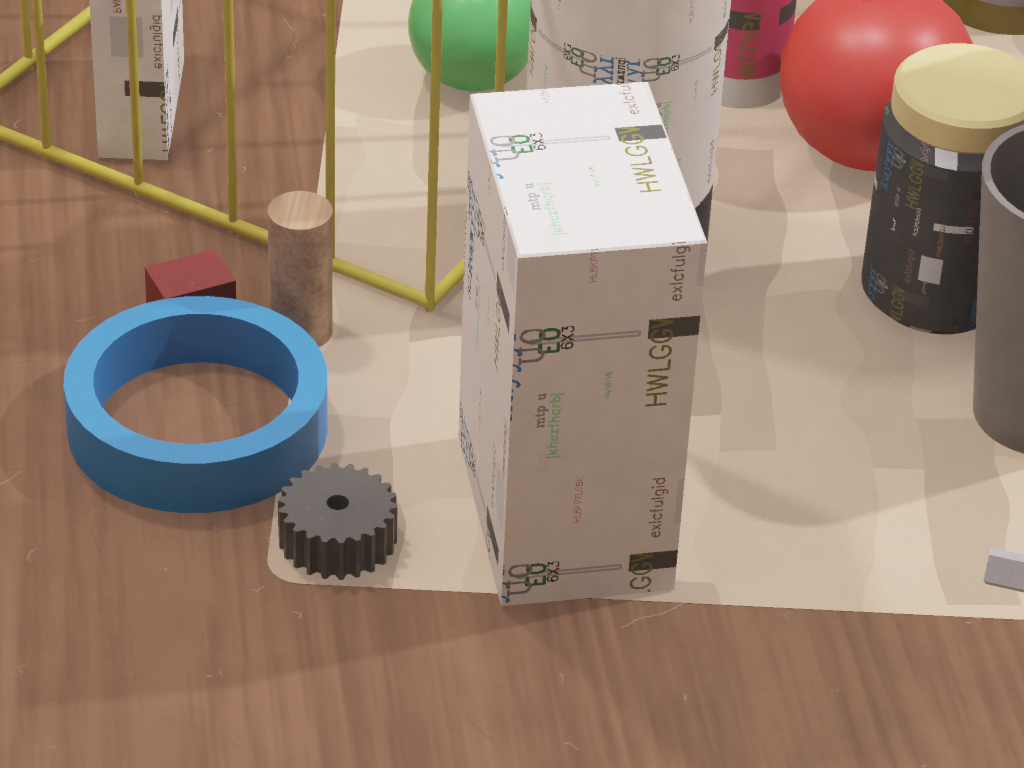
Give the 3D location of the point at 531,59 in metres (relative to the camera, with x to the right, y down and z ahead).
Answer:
(0.007, -0.125, 1.222)

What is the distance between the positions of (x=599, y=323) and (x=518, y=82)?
34.9cm

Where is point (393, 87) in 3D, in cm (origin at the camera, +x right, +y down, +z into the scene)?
(-5.1, -12.8, 137.4)

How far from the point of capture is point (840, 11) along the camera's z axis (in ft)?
4.272

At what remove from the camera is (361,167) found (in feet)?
4.357

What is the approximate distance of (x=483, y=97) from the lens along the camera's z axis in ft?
3.594

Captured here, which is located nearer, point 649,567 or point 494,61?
point 649,567

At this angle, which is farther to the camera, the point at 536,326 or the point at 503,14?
the point at 503,14

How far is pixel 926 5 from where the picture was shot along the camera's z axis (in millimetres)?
1305

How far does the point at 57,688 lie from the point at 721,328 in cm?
31.6

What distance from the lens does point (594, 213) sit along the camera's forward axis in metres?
1.046

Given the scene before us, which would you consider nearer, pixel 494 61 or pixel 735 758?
pixel 735 758

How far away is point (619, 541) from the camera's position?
1116 millimetres

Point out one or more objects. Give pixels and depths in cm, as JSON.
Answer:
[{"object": "box", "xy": [577, 340], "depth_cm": 105.4}, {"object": "cylinder", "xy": [302, 261], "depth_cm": 120.6}]

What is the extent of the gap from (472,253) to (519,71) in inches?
9.98

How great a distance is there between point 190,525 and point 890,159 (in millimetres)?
302

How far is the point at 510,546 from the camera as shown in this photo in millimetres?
1108

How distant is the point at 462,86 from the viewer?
135.6 centimetres
